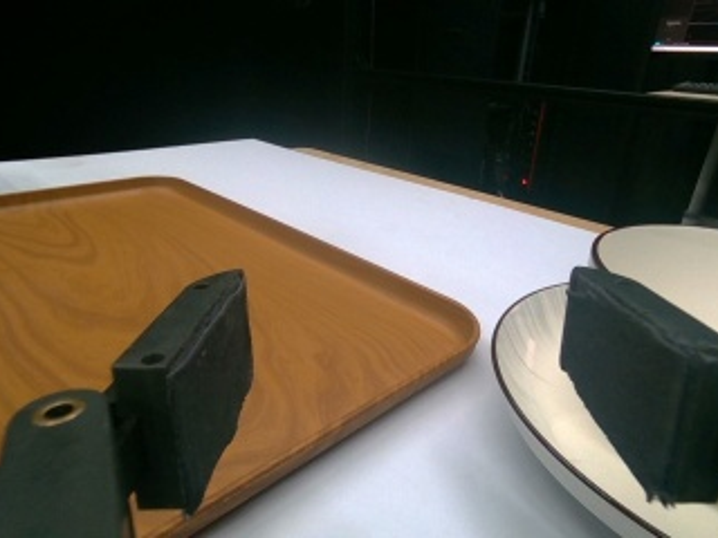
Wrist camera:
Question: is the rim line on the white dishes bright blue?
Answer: No, the rim line is dark, brown or black.

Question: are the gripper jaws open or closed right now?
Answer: open

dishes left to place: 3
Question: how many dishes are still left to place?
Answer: There are 3 dishes left to place.

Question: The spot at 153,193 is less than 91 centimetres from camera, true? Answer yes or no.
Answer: yes

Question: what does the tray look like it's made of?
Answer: wood, or wood-effect material

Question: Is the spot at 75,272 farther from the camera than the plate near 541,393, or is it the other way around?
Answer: the spot at 75,272

